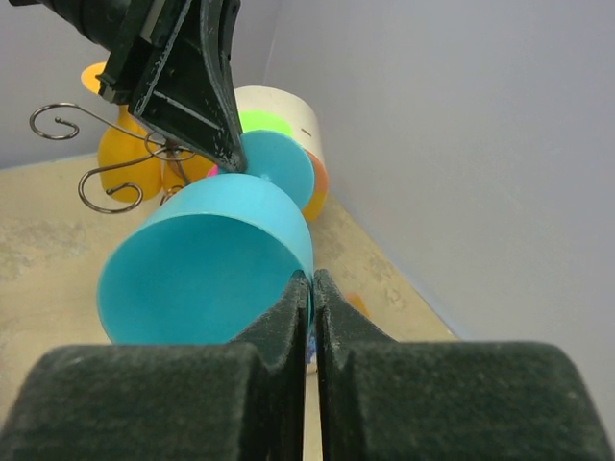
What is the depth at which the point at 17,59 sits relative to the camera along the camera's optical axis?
0.630 meters

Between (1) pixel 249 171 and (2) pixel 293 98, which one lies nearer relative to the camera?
(1) pixel 249 171

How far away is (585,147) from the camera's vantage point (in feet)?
1.699

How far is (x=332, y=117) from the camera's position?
2.843 feet

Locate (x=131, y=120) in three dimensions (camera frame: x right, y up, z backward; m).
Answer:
(-0.230, 0.144, -0.470)

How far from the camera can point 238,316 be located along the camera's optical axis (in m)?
0.167

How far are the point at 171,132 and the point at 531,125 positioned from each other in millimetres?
527

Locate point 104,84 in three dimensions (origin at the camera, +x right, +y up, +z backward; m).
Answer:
(-0.131, 0.095, -0.233)

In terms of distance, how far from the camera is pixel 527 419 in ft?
0.099

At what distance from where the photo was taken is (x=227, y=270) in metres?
0.169

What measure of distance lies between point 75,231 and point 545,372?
30.80 inches

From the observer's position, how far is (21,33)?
609mm

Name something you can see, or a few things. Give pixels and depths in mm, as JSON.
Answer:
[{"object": "bowl", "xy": [207, 259], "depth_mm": 165}, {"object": "white cylinder", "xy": [288, 106], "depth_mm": 667}]

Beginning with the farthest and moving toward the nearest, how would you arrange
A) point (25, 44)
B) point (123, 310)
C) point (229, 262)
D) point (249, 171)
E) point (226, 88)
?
point (25, 44) → point (249, 171) → point (226, 88) → point (229, 262) → point (123, 310)

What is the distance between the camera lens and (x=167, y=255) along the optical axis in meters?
0.154

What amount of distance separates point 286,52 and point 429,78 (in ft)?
1.323

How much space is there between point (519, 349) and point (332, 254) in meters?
0.775

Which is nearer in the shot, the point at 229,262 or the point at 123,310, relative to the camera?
the point at 123,310
